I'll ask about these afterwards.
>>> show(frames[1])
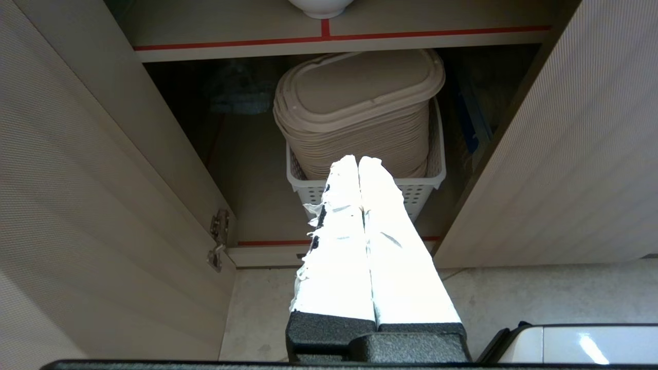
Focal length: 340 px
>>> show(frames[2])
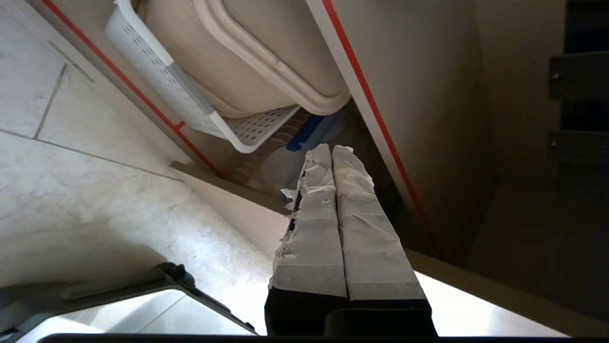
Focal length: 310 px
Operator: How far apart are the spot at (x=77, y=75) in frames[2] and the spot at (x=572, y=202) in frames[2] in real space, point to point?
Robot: 90.6 centimeters
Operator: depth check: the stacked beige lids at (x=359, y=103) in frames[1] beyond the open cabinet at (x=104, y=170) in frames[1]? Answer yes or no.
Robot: yes
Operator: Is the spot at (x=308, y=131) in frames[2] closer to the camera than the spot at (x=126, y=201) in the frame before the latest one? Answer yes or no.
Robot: no
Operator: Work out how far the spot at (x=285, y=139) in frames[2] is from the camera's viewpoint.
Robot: 56.9 centimeters
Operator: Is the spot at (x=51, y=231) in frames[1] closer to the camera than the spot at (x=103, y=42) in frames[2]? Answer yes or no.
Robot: yes
